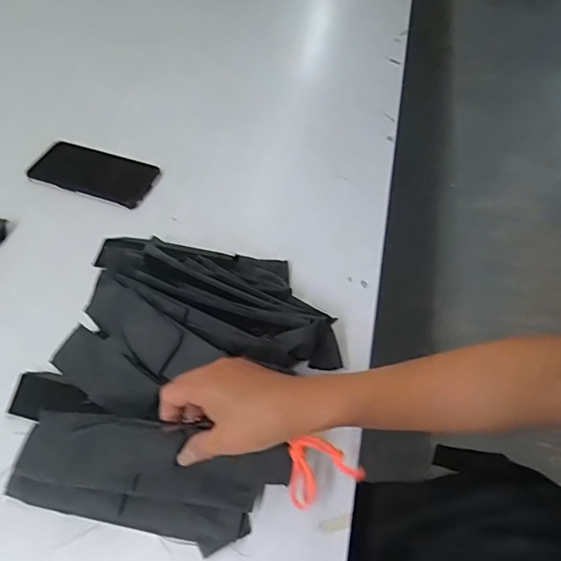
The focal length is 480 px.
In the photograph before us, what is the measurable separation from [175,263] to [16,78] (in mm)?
976

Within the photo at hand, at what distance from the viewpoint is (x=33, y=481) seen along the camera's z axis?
0.399 meters

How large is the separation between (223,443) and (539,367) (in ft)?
0.761

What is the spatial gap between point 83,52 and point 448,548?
1.233 metres

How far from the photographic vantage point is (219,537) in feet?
1.260

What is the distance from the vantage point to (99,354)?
0.435 metres

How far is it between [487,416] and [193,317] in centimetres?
27.1

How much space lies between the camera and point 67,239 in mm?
584

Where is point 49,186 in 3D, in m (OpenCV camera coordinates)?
(-0.310, -0.126, 0.650)

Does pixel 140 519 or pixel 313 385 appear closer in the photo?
pixel 313 385

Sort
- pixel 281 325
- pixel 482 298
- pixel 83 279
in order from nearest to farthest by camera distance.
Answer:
1. pixel 281 325
2. pixel 83 279
3. pixel 482 298

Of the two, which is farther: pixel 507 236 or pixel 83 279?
pixel 507 236

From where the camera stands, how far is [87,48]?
115.2 centimetres

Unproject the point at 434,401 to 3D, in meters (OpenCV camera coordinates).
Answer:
(0.111, 0.087, 0.349)

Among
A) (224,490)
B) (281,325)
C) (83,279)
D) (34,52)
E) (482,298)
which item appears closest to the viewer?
(224,490)

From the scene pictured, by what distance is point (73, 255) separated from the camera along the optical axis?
56.5 centimetres

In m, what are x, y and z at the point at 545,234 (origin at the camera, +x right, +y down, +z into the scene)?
(0.912, -0.157, 1.666)

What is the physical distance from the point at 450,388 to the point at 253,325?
0.190 metres

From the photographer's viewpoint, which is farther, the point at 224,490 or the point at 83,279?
the point at 83,279

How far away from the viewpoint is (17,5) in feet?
3.675

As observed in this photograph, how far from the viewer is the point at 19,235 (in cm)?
59.3

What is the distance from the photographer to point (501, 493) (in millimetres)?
434

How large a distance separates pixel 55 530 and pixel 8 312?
237mm
